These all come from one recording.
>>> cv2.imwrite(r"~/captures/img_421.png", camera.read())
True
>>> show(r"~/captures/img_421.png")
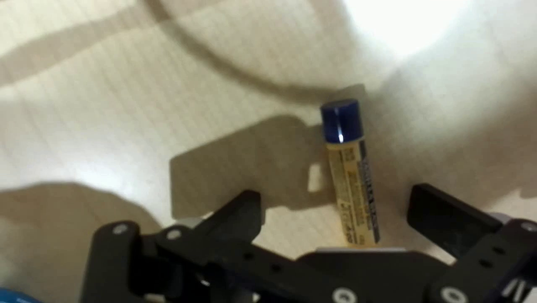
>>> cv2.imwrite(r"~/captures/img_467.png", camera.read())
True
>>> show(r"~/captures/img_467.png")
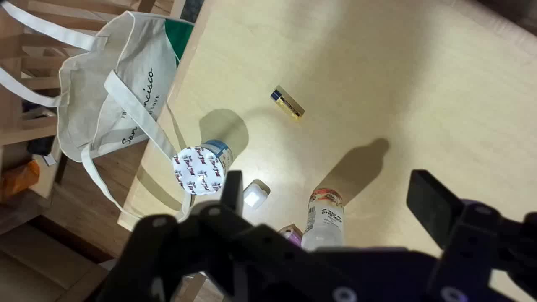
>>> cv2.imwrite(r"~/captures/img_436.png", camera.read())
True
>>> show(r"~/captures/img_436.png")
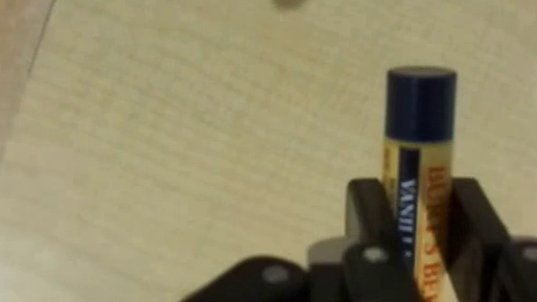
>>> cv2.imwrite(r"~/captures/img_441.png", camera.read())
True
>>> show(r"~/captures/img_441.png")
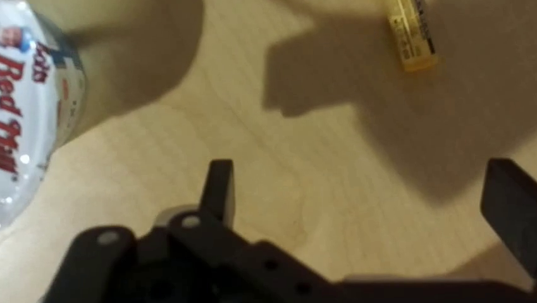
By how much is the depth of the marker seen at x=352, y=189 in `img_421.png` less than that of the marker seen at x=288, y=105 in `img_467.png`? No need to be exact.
42 cm

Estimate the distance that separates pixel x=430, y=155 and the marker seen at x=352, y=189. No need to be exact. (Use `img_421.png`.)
4 cm

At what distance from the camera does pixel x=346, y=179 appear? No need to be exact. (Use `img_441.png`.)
23 cm

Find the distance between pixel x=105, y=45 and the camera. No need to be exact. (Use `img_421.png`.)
12 cm

